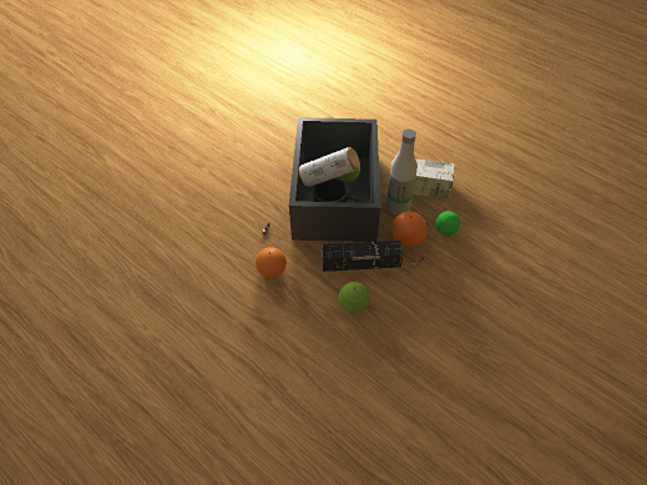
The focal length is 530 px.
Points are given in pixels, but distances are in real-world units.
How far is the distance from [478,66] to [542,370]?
3.429ft

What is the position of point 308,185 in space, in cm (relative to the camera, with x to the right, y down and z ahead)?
(-3.3, -13.1, 122.5)

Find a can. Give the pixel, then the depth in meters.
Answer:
(329, 167), 1.179 meters

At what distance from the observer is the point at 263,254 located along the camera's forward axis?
1158 mm

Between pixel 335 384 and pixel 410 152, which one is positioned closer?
pixel 335 384

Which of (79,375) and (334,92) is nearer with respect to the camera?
(79,375)

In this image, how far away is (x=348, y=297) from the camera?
1.095 m

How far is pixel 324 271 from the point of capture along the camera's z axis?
1.200m

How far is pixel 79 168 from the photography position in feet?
4.626

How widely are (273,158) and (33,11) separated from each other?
44.58 inches

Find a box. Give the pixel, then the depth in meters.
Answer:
(434,178), 1.290 meters

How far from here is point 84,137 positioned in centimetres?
148.5

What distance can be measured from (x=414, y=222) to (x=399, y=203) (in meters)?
0.097

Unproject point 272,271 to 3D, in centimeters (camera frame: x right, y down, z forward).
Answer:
(-10.9, 6.1, 115.2)

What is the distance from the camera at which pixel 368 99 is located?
1.588 meters

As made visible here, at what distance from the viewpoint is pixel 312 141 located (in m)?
1.393

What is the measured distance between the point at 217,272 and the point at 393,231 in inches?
15.98

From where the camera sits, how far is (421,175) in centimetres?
129.6

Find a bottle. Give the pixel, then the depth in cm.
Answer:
(403, 175), 119.9 cm

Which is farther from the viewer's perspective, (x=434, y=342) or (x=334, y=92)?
(x=334, y=92)
